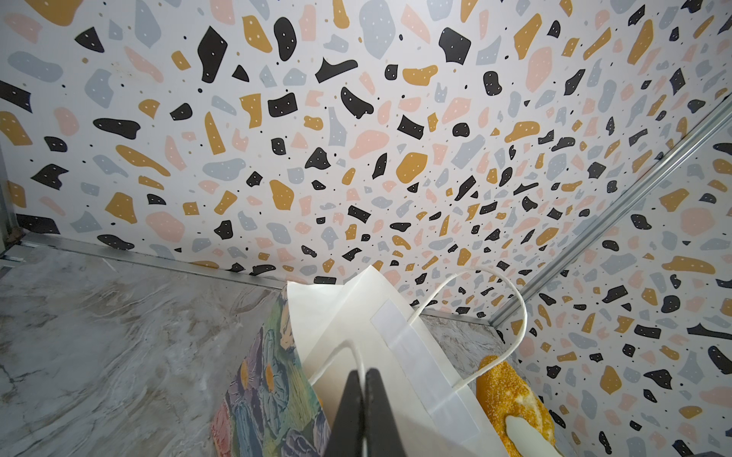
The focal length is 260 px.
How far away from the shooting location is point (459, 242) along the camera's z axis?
67.1 centimetres

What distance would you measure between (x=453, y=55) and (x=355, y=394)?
1.578ft

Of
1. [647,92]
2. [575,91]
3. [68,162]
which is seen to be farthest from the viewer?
[647,92]

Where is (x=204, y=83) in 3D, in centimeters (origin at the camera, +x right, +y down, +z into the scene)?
(-21.4, -20.1, 34.9)

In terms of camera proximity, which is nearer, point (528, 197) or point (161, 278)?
point (161, 278)

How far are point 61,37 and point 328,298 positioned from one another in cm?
41.3

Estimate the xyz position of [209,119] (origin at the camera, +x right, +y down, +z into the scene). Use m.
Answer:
(-0.223, -0.167, 0.376)

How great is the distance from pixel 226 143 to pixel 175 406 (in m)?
0.352

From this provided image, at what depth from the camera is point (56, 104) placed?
32.6 cm

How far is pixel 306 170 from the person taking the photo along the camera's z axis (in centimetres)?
45.9

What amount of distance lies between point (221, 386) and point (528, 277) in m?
0.899

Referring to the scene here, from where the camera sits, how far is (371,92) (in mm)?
409

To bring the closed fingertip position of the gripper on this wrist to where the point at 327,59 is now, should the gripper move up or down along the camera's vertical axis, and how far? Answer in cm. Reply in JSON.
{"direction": "up", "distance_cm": 29.5}

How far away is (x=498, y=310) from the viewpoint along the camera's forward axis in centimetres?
91.5

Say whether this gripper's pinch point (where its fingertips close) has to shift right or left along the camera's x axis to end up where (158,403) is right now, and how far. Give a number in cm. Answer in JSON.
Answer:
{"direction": "left", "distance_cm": 25.9}

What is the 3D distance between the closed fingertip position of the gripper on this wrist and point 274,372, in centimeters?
11.1

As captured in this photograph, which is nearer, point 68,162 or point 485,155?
point 68,162

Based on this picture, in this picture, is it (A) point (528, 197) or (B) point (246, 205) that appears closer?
(B) point (246, 205)

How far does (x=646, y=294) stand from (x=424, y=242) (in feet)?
1.914

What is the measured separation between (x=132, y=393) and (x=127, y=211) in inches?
10.65

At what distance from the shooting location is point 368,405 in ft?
0.247

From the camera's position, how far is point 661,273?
0.638 m

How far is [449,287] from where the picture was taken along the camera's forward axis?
774mm

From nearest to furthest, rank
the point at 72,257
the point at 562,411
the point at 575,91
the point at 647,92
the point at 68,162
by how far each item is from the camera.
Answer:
the point at 68,162 → the point at 72,257 → the point at 575,91 → the point at 647,92 → the point at 562,411

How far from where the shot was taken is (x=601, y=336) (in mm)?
705

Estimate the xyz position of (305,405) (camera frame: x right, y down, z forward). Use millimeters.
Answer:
(-31, 85, 141)

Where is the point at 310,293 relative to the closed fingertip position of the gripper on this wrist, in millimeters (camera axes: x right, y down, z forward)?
(-45, -7, 136)
